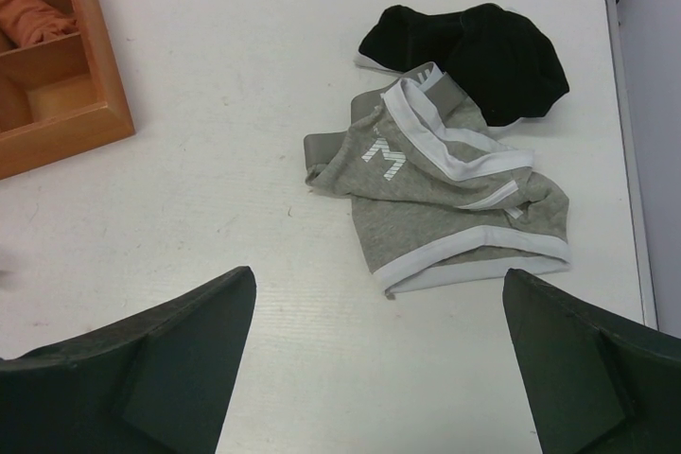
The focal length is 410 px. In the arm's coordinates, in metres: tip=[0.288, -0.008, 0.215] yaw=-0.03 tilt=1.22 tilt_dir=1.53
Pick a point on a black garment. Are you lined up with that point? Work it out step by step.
Black garment: at (485, 44)
Where the gripper would land if it went straight down: (373, 332)
Gap right in the picture ≈ 0.098 m
Gap up in the picture ≈ 0.243 m
Picture right, in the arm's axes = (cos(yaw), sin(yaw)) = (cos(-0.03), sin(-0.03)) = (1.000, -0.030)
Picture up, in the arm's axes = (-sin(yaw), cos(yaw)) = (0.030, 1.000)
Move = gap right × picture right + gap up × picture up = 0.098 × (1.000, -0.030) + 0.243 × (0.030, 1.000) = (0.105, 0.240) m
Target = tip + move = (0.288, -0.008) + (0.105, 0.240) = (0.393, 0.232) m
Length of the move = √(0.105² + 0.240²) = 0.262 m
Lined up (within 0.02 m)? 0.262 ≥ 0.02, so no
